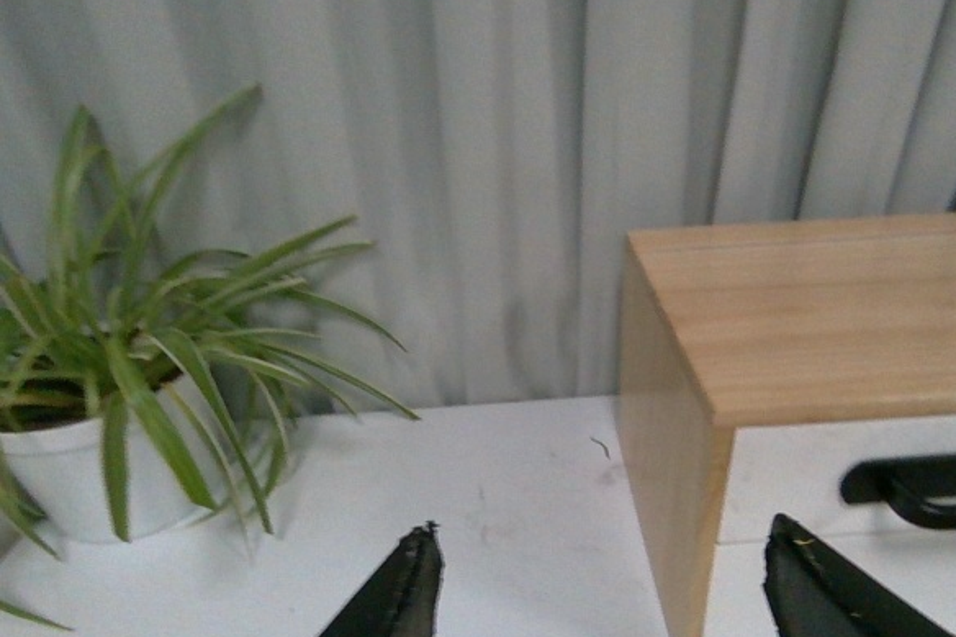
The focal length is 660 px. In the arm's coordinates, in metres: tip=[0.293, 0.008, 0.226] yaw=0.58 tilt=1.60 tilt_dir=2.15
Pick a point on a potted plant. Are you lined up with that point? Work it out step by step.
Potted plant: pixel (141, 405)
Where the gripper would land if it went straight down: below the image
Error right in the image ≈ -0.270 m
Error up in the image ≈ 0.312 m
Image right, in the arm's axes = (cos(yaw), sin(yaw)) = (cos(0.58), sin(0.58)) = (0.836, 0.548)
Image up, in the arm's axes = (-sin(yaw), cos(yaw)) = (-0.548, 0.836)
Move = error right × image right + error up × image up = -0.270 × (0.836, 0.548) + 0.312 × (-0.548, 0.836) = (-0.397, 0.113) m
New position = tip + move = (0.293, 0.008) + (-0.397, 0.113) = (-0.104, 0.121) m
Length of the move = √((-0.397)² + 0.113²) = 0.413 m
Lined up (within 0.02 m)? 0.413 ≥ 0.02, so no
